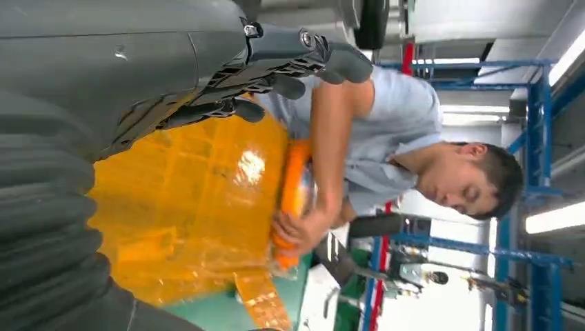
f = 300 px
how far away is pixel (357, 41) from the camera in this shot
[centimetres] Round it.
Depth: 121 cm.
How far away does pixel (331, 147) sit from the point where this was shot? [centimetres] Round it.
Somewhere near 57 cm.
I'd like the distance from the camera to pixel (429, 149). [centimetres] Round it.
Somewhere near 67 cm.
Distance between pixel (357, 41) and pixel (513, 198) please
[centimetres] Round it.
86 cm
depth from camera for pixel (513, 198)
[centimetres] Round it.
The camera is 61 cm from pixel (513, 198).
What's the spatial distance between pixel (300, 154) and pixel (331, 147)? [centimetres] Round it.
They're about 8 cm apart.
